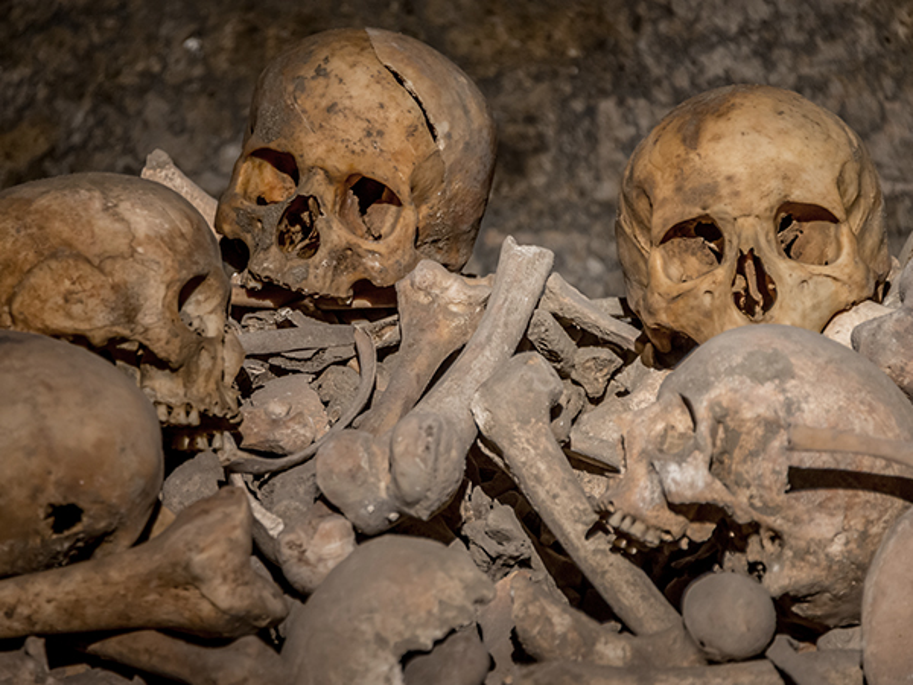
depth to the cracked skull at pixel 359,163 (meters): 0.727
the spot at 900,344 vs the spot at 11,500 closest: spot at 11,500
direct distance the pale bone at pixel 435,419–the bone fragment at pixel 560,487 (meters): 0.080
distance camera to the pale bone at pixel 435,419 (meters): 0.623
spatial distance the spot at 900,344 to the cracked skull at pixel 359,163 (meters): 0.328
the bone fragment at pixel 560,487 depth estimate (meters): 0.644
